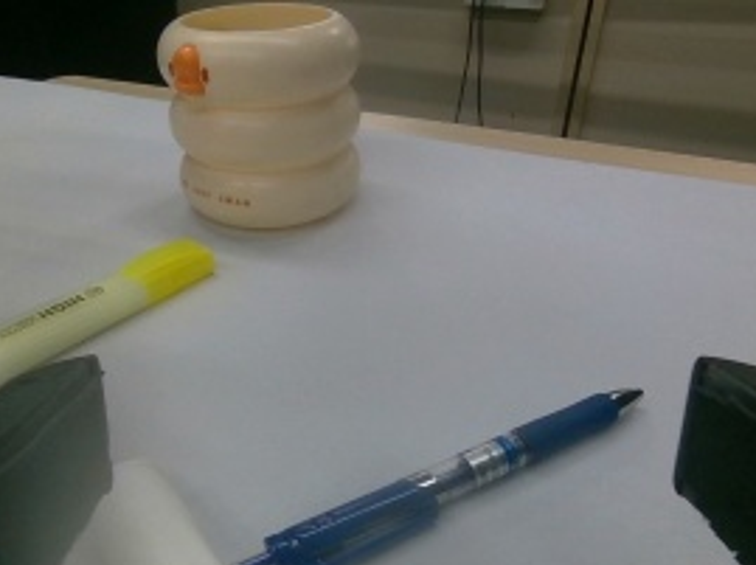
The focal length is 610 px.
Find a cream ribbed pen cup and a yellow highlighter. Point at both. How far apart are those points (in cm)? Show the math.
Cream ribbed pen cup: pixel (259, 60), depth ~ 27.3 cm
Yellow highlighter: pixel (7, 349), depth ~ 23.1 cm
Offset across the image ~ 15.8 cm
Depth offset = 27.3 - 23.1 = 4.2 cm
Total distance = sqrt(offset across the image**2 + depth offset**2) = sqrt(15.8**2 + 4.2**2) = 16.3 cm
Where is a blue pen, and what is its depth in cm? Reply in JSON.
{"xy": [338, 538], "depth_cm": 16.8}
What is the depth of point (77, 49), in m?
1.222
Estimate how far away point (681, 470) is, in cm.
8.7
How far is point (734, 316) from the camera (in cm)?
25.7
